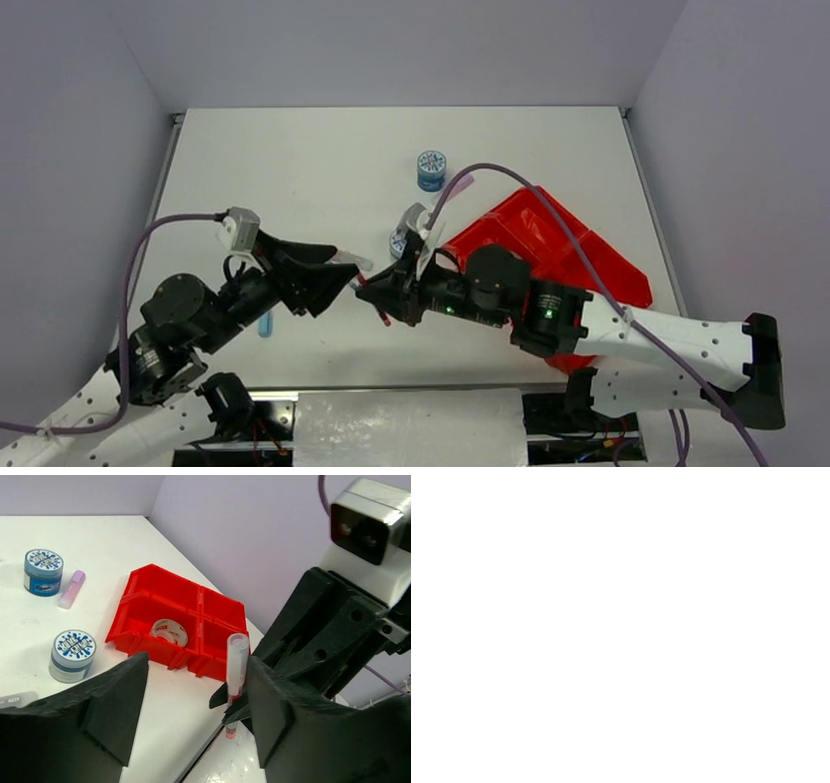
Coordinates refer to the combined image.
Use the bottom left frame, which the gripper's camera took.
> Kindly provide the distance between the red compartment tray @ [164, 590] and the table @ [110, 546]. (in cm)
21.6
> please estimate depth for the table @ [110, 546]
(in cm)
72.1
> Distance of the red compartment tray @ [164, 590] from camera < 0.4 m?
No
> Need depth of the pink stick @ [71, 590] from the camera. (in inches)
21.2
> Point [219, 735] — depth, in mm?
508
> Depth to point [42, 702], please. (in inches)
2.9
